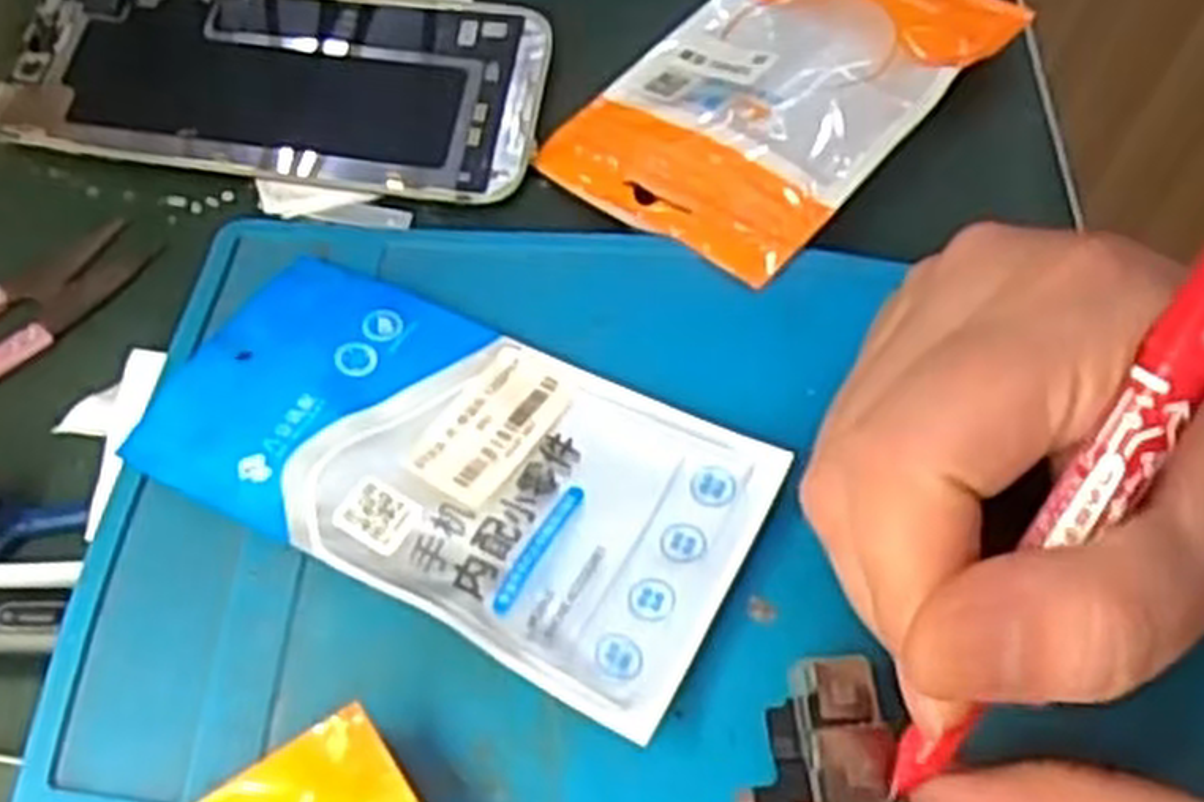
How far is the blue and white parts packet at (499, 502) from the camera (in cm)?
26.2
